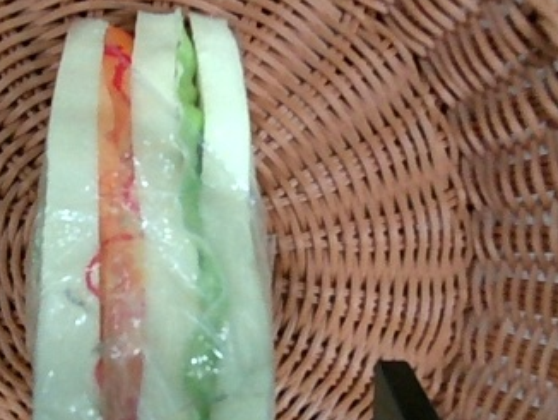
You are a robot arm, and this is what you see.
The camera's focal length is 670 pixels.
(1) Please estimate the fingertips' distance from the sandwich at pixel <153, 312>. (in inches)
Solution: 1.4 inches
